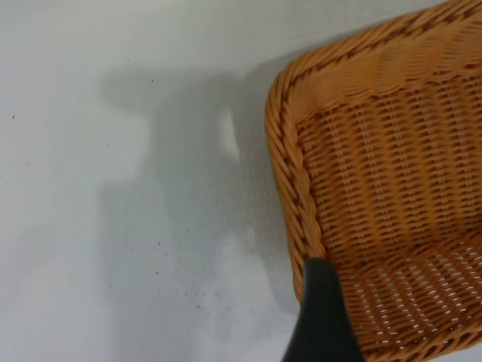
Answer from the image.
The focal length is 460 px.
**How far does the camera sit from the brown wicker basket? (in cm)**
35.8

